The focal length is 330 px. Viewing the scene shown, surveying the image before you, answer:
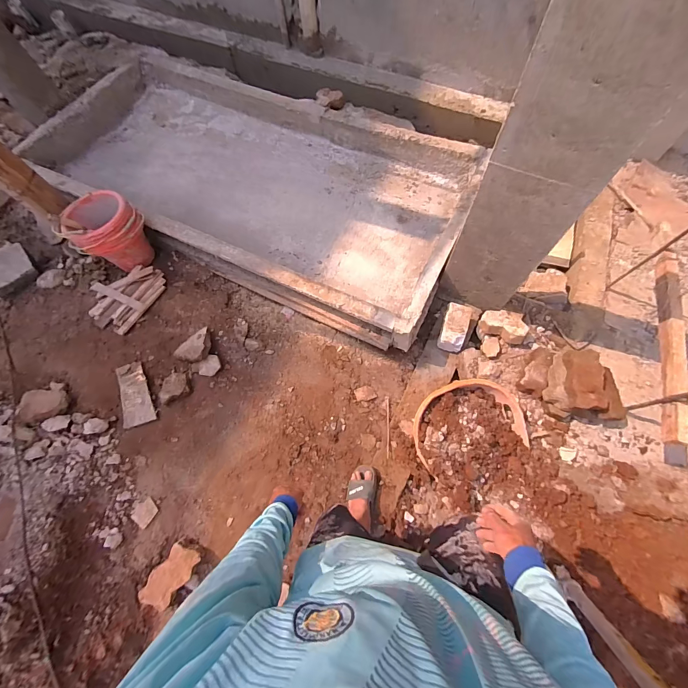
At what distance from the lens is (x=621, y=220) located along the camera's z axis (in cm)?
178.5

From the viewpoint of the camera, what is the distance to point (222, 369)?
5.032 feet

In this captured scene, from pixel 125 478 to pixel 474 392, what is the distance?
1.452 meters

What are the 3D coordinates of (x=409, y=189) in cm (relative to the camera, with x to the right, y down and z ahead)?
(38.5, -91.4, 194.2)

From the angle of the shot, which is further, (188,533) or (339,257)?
(339,257)

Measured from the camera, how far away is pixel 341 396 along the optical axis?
1521 millimetres

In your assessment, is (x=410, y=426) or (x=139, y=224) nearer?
(x=410, y=426)

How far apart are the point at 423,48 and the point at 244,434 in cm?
253.8

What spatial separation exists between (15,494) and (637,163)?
10.599 ft

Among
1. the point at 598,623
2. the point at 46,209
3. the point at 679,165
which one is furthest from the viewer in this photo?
the point at 679,165

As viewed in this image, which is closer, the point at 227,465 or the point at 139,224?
the point at 227,465

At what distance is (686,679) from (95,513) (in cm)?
209.2

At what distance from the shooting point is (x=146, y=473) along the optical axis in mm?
1303

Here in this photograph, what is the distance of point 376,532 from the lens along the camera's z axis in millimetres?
1295

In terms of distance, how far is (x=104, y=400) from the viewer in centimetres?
144.0

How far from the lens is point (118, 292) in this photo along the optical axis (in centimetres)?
160.0

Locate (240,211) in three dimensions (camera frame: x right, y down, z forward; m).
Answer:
(-0.606, -0.771, 1.916)

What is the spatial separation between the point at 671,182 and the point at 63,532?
3256mm

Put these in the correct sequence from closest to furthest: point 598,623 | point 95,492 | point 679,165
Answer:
point 598,623, point 95,492, point 679,165

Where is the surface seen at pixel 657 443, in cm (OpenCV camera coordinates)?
(122.2, 38.9, 128.2)

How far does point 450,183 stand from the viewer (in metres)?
1.919

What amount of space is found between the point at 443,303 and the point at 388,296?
0.878 ft

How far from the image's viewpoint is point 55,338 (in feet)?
5.190
